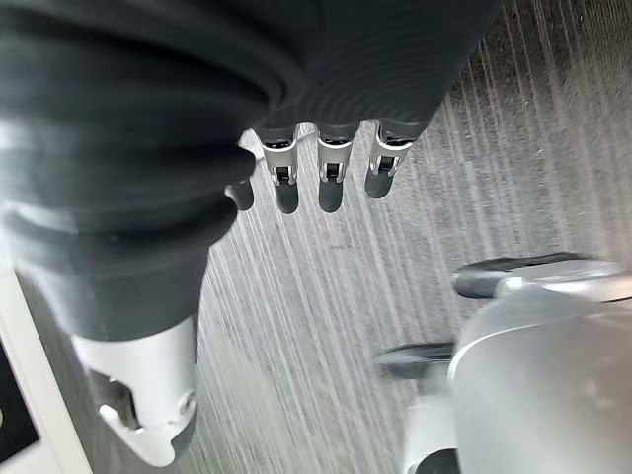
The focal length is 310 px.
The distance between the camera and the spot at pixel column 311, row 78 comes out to 8 centimetres.
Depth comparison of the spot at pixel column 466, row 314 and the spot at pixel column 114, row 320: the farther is the spot at pixel column 466, row 314.
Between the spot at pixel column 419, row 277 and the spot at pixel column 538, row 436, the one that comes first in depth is the spot at pixel column 538, row 436.
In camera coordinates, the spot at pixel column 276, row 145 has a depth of 14 centimetres.
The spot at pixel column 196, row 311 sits 8 centimetres from the camera.
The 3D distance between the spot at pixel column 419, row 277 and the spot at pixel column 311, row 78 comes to 65 centimetres.
